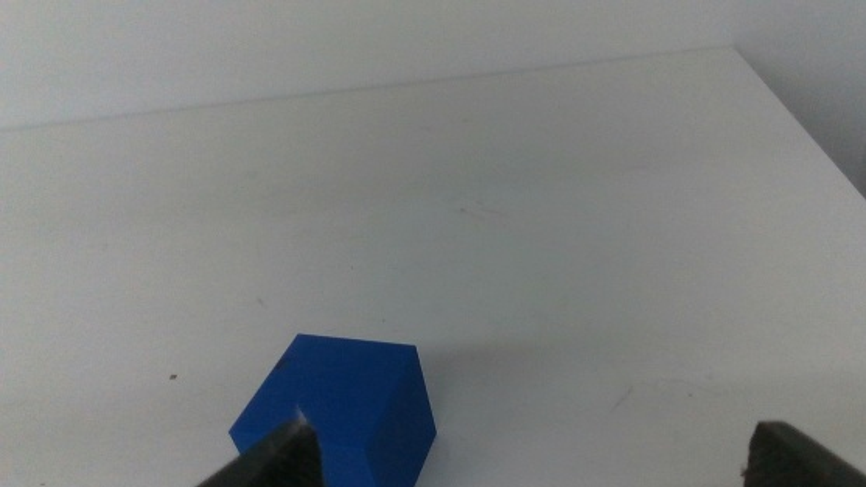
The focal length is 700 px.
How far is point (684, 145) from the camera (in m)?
0.46
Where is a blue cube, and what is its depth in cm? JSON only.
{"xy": [347, 381], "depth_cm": 24.5}
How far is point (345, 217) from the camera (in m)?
0.43
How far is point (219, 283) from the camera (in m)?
0.39
